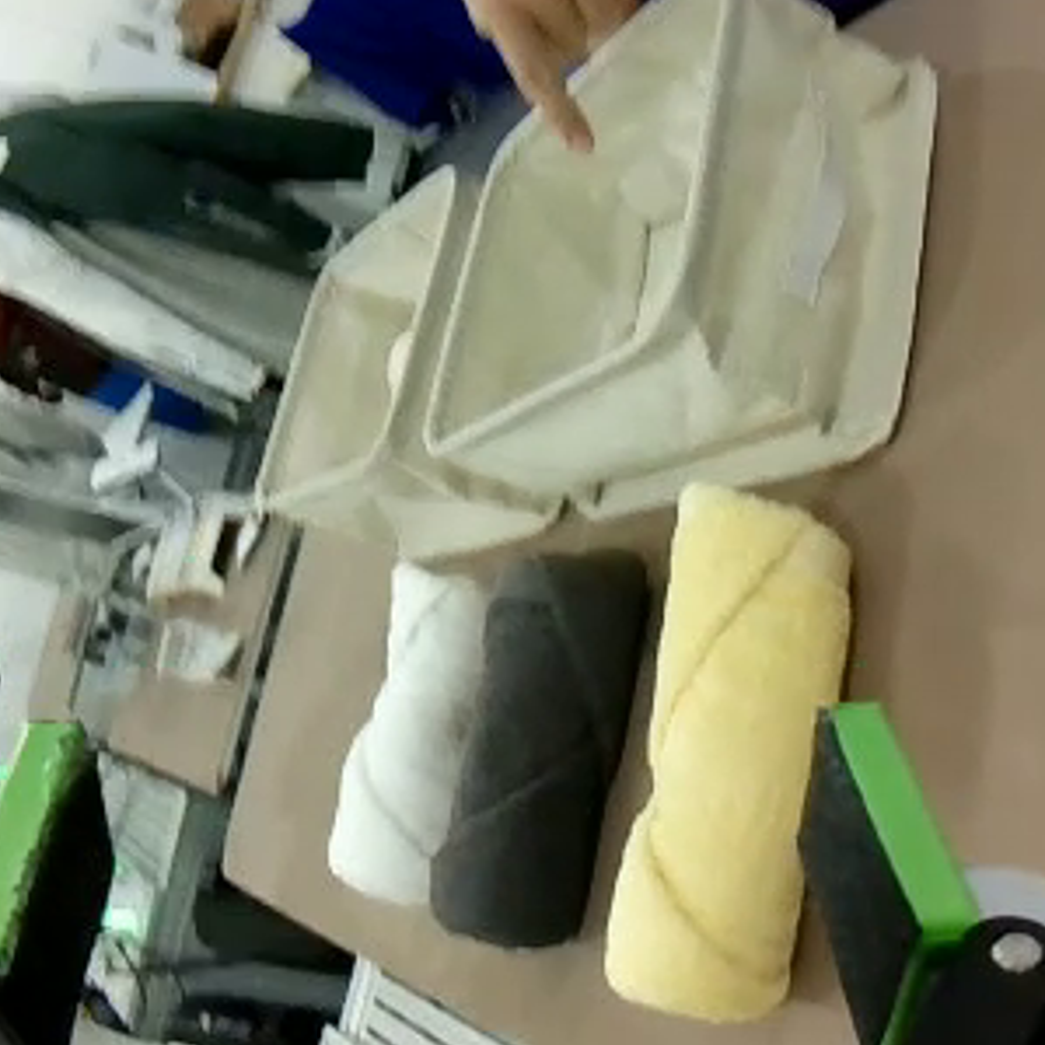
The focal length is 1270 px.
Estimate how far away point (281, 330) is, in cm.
210.8
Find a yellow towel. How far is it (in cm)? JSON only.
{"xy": [704, 920], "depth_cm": 46.4}
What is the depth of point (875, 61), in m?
0.614
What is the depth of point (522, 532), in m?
0.853
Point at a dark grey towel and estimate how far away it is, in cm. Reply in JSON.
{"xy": [564, 630], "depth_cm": 65.1}
